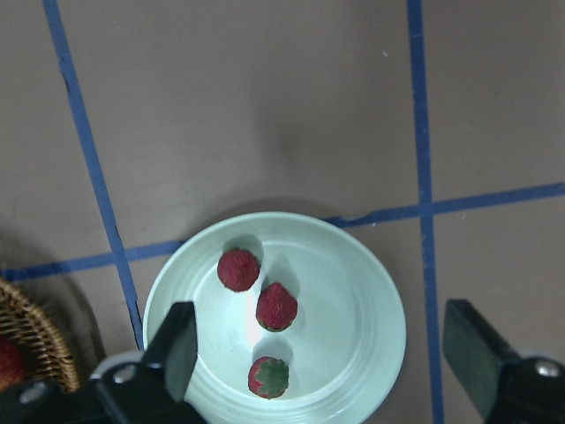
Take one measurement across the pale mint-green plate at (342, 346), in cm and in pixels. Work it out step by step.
True span: about 19.2 cm
Opposite edges: (144, 318), (404, 318)
Span in pixels = 404 - 144 = 260 px
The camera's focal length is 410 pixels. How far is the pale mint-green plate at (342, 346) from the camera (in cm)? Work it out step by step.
Distance from the camera = focal length * true span / span in pixels = 410 * 19.2 / 260 = 30.3 cm
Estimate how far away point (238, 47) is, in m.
0.28
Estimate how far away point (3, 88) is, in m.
0.29
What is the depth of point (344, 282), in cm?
31.4
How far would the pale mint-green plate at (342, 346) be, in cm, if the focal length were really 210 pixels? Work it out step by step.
Distance from the camera = focal length * true span / span in pixels = 210 * 19.2 / 260 = 15.5 cm
